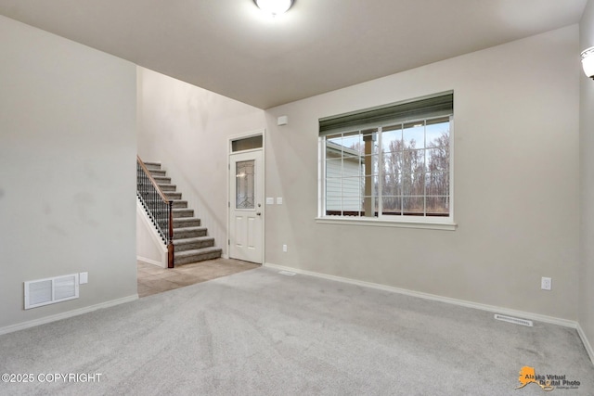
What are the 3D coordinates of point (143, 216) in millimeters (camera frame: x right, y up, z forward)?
(-2697, -326, 5312)

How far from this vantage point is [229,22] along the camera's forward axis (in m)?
2.59

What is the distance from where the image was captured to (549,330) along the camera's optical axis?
8.42ft

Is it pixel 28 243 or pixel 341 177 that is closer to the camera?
pixel 28 243

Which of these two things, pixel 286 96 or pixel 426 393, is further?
pixel 286 96

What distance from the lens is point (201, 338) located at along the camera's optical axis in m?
2.40

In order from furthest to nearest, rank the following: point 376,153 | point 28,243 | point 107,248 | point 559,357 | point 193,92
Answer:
point 193,92 → point 376,153 → point 107,248 → point 28,243 → point 559,357

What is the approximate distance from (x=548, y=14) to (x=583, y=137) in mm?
1048

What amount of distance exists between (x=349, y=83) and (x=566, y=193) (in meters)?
2.56

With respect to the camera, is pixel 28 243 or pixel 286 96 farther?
pixel 286 96

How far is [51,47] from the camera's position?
2.77m

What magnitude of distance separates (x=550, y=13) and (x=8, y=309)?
5.08 m

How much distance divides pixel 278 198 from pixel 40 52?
3.21 metres

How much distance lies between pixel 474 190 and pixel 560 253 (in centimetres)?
88

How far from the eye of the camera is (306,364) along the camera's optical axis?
203 cm

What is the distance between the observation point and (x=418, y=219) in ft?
11.7

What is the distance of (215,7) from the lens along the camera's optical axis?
2.39m

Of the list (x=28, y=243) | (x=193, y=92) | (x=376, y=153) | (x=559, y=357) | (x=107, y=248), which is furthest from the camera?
(x=193, y=92)

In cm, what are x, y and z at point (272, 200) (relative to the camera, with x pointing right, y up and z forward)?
(-40, -5, 493)

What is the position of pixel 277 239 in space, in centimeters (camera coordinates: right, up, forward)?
(-32, -67, 488)

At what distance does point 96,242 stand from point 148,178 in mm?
3167

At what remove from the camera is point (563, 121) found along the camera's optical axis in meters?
2.68

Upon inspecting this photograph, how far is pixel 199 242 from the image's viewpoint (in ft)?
18.4
